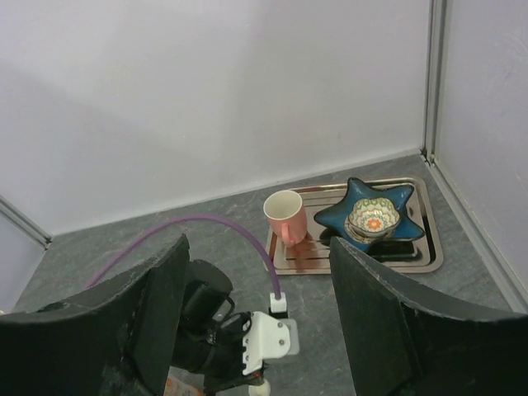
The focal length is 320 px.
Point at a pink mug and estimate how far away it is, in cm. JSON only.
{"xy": [292, 210], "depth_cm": 69.5}
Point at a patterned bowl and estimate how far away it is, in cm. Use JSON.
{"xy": [373, 218], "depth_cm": 66.9}
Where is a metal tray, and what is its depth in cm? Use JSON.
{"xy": [307, 257], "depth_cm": 68.0}
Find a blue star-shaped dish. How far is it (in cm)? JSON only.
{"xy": [332, 218], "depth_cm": 69.4}
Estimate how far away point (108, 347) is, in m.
0.07
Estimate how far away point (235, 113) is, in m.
0.76
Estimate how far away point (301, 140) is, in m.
0.82
